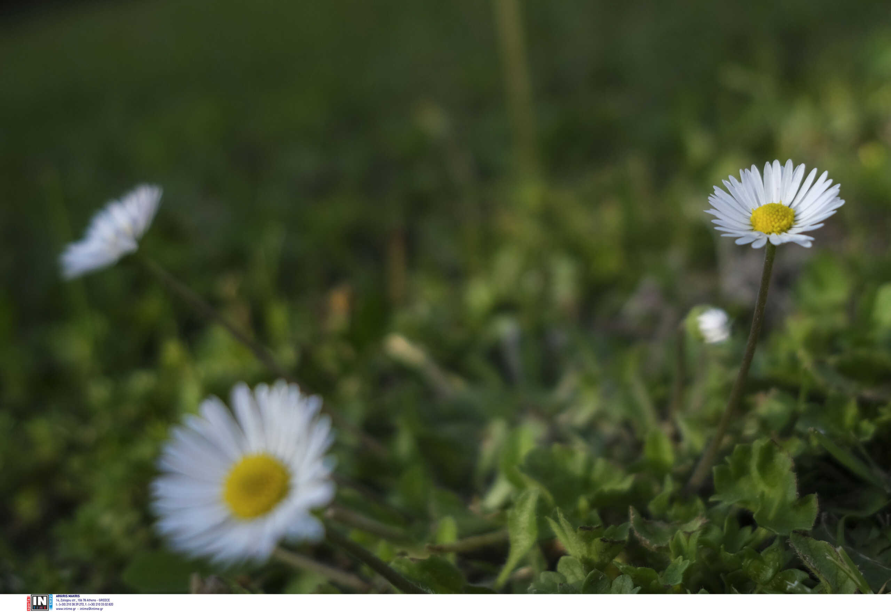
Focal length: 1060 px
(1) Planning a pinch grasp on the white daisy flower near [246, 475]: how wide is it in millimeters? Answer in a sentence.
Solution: I'd estimate 23 millimetres.
